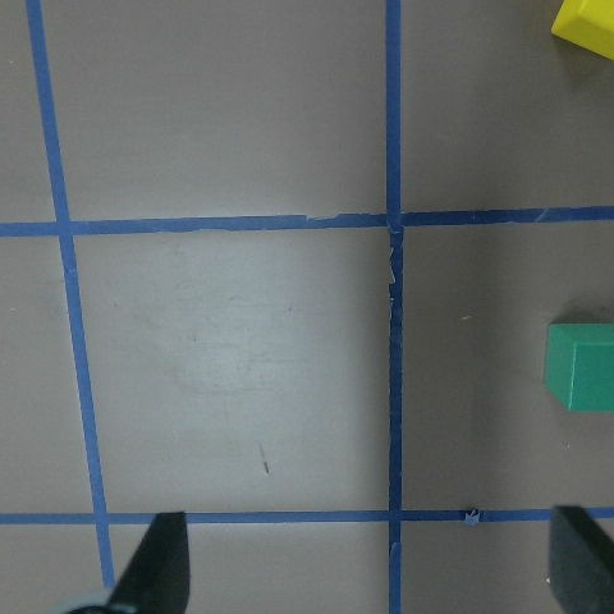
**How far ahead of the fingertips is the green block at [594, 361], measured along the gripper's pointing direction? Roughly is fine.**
About 23cm.

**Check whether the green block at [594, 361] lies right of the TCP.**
Yes.

